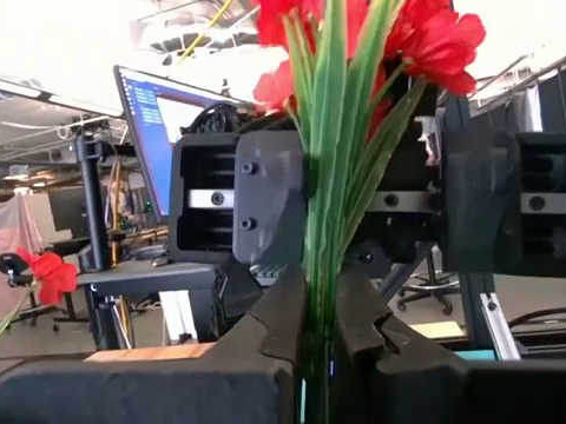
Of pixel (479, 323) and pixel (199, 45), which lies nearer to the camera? pixel (479, 323)
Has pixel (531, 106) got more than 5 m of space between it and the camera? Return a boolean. false
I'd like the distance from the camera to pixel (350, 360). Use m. 0.07
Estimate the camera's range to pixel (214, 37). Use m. 3.68
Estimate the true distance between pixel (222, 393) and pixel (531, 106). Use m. 4.67
